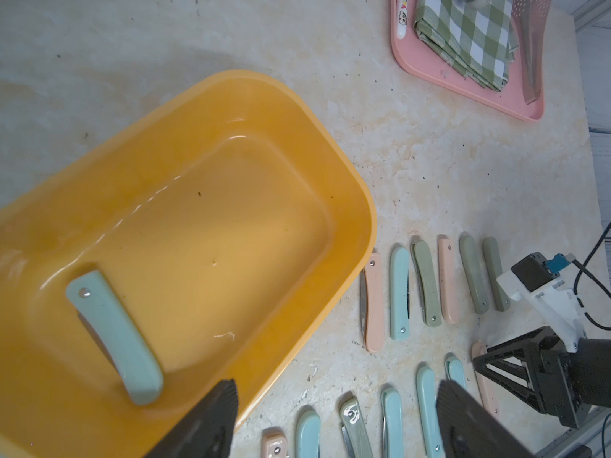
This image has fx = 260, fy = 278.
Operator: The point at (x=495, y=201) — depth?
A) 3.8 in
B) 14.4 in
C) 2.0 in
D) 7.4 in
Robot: B
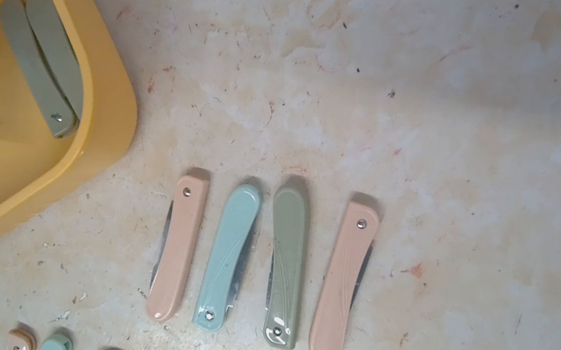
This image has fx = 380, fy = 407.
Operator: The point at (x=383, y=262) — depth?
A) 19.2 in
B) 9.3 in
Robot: B
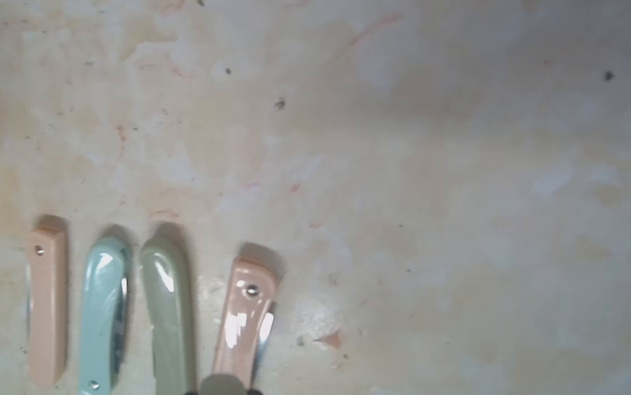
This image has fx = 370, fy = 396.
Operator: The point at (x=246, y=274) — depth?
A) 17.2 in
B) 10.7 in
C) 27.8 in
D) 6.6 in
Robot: D
